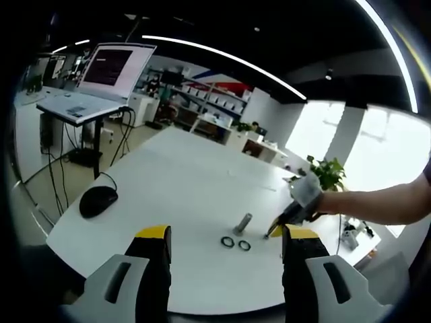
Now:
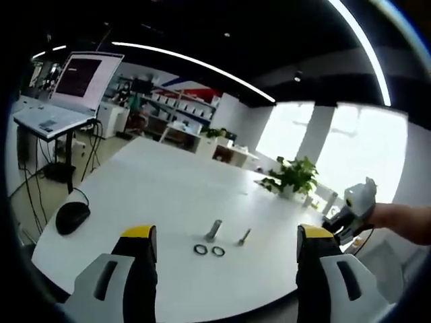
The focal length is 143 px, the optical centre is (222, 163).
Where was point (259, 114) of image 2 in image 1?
[290, 111]
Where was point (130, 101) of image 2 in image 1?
[160, 92]
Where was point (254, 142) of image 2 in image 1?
[283, 139]
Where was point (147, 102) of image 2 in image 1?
[178, 94]
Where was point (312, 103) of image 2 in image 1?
[343, 103]
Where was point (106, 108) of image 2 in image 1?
[136, 98]
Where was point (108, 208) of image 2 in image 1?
[136, 194]
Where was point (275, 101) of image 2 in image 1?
[306, 98]
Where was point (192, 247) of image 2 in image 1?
[220, 239]
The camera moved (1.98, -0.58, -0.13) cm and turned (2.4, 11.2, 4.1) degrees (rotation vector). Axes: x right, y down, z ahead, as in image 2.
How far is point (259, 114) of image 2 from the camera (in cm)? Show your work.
In image 1: (290, 111)
Lens distortion: too large to triangulate
Depth by eye ≈ 536.2 cm
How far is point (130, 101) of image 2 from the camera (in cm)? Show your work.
In image 1: (160, 92)
Lens distortion: too large to triangulate
Depth by eye ≈ 310.5 cm
